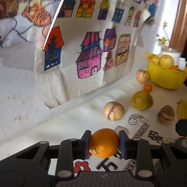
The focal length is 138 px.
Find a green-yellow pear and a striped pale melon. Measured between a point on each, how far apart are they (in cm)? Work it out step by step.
Green-yellow pear: pixel (141, 100), depth ≈ 35.5 cm
Striped pale melon: pixel (114, 111), depth ≈ 31.4 cm
Gap across the image ≈ 8.0 cm
Depth gap = 35.5 - 31.4 = 4.1 cm
Total distance = √(gap across the image² + depth gap²) = √(8.0² + 4.1²) = 9.0 cm
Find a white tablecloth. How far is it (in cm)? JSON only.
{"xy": [70, 120], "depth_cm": 30.6}
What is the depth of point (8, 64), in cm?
17.4
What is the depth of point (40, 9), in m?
0.165
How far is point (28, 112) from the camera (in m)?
0.248
